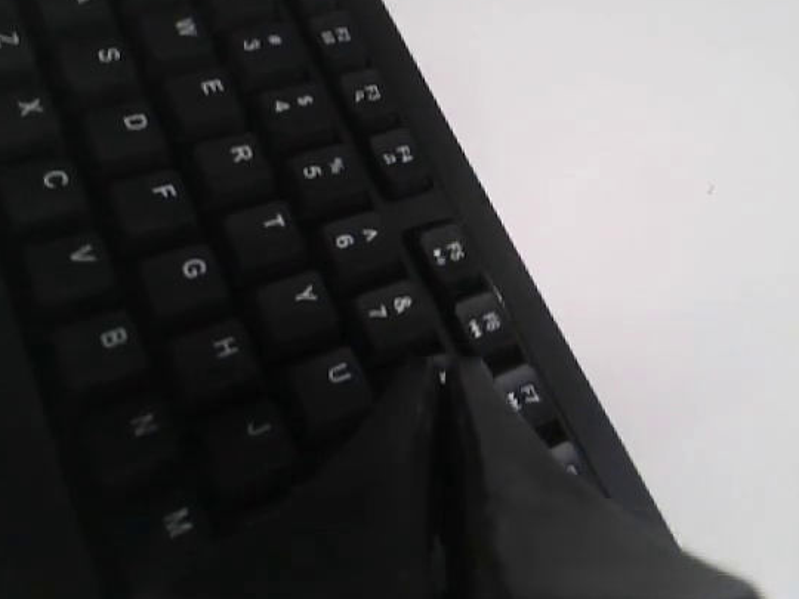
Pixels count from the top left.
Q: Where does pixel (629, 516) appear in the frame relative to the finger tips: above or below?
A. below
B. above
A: A. below
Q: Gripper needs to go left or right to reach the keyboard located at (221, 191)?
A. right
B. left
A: B. left
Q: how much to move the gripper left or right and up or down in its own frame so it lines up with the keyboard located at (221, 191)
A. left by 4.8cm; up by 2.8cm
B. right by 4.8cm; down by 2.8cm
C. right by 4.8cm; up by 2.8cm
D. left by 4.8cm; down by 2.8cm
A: A. left by 4.8cm; up by 2.8cm
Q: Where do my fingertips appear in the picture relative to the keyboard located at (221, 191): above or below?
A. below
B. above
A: A. below
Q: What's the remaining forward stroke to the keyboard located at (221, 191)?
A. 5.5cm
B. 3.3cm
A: A. 5.5cm
